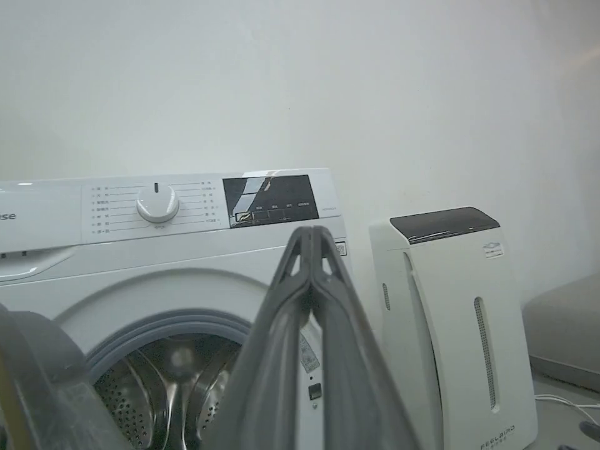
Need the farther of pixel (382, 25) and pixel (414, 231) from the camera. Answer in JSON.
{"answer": "pixel (382, 25)"}
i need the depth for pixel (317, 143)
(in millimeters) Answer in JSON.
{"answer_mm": 1147}
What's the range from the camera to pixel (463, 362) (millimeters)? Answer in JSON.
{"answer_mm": 785}
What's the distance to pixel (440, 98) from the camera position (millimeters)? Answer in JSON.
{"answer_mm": 1329}
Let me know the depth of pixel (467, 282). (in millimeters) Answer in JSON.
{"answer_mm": 815}
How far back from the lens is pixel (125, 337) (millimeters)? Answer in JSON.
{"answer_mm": 427}
